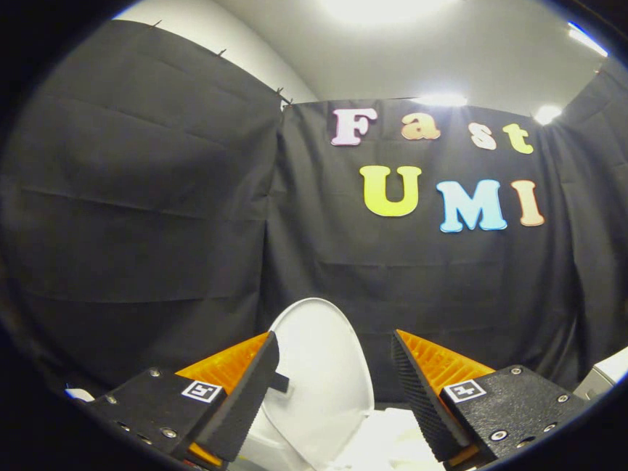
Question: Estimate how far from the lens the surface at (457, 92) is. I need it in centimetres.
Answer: 192.0 cm.

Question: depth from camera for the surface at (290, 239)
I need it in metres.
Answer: 1.191 m.

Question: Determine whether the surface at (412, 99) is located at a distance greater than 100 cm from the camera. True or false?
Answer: True.

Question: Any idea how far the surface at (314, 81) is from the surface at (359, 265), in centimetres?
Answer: 294.6 cm.

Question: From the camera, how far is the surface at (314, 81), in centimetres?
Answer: 257.9 cm.

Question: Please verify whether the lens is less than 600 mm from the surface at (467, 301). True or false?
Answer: False.

